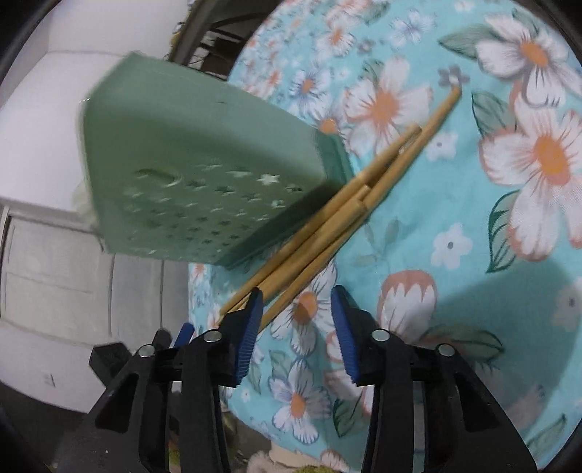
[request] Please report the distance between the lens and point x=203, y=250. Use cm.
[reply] Point x=203, y=250 sits about 19.1cm away.
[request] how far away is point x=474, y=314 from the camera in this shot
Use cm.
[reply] Maybe 6.2cm.
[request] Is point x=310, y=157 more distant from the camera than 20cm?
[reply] No
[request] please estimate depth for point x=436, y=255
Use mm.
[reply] 80mm or so.
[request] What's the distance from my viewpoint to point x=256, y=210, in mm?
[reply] Roughly 136mm from the viewpoint.
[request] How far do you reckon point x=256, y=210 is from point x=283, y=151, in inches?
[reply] approx 1.8in
